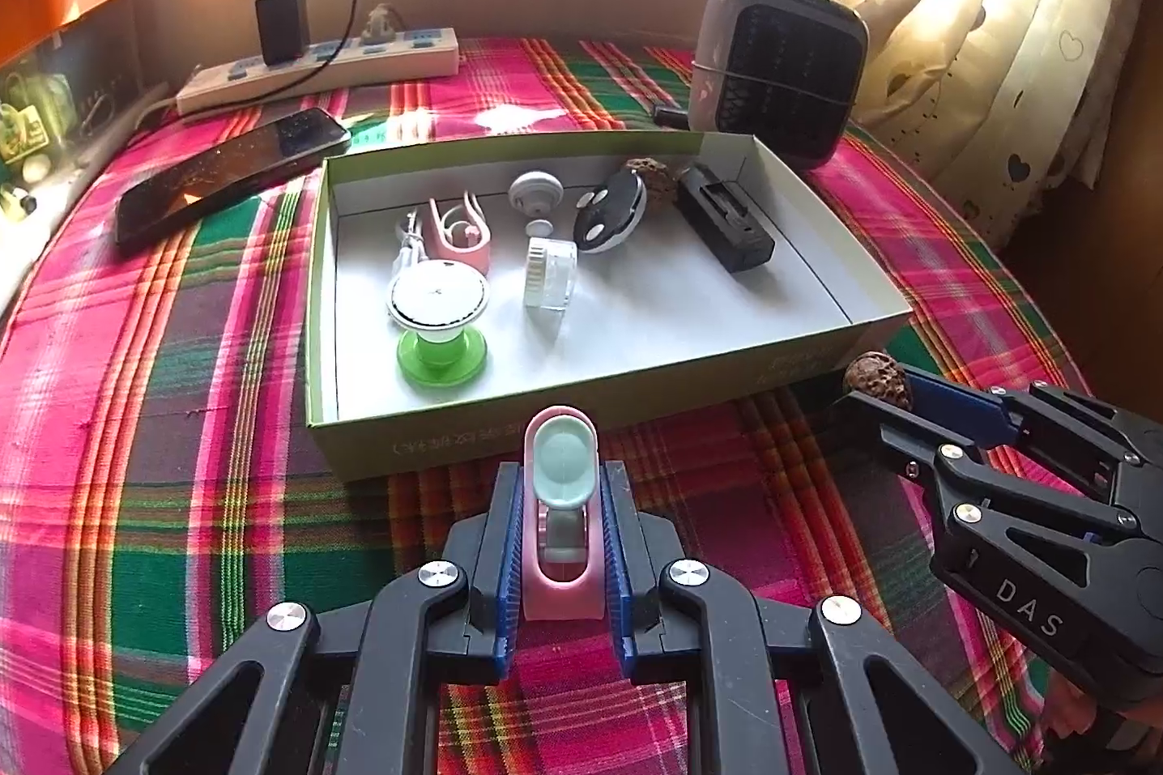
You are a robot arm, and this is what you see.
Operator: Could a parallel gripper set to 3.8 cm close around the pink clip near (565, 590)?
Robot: Yes.
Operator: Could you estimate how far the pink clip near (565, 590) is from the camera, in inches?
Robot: 3.7 in, roughly.
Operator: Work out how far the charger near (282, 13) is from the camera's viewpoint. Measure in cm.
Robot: 29.2 cm from the camera.
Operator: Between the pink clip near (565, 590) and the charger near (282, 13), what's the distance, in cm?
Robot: That's roughly 44.1 cm.
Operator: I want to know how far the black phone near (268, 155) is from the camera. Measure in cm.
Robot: It's roughly 24.9 cm from the lens.
